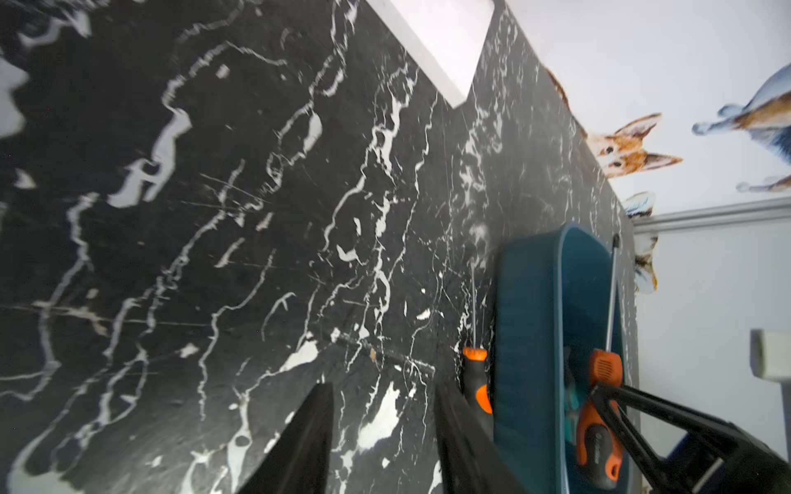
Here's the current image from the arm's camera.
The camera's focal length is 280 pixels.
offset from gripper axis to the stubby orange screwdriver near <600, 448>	right 186 mm, down 172 mm
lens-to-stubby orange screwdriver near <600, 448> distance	241 mm
